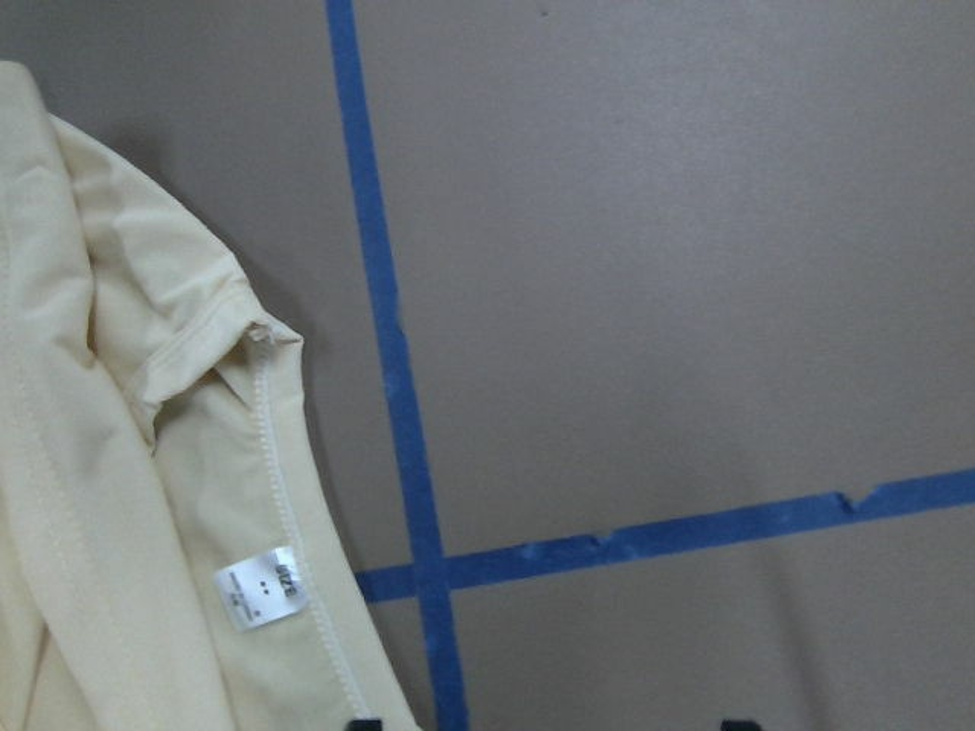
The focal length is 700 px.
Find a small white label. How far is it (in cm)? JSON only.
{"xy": [264, 587], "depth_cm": 22.0}
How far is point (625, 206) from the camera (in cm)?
23.5
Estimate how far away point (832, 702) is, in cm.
19.9
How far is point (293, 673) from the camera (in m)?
0.217
